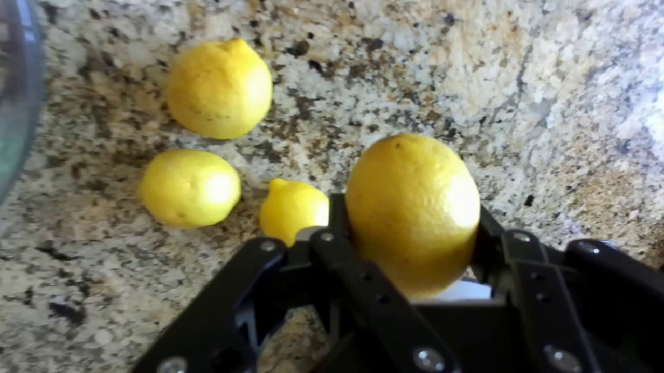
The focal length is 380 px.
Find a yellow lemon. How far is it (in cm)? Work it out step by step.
Location: (411, 189)
Opposite edges: (359, 159), (469, 260)
Size in the image = sqrt((469 - 359)^2 + (260 - 159)^2) = 149 px
Physical size: about 5.5 cm
Depth = focal length * physical size / size in the image = 380 * 5.5 / 149 = 14.0 cm
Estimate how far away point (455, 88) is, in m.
0.309
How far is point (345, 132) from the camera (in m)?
0.313
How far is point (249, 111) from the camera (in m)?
0.243
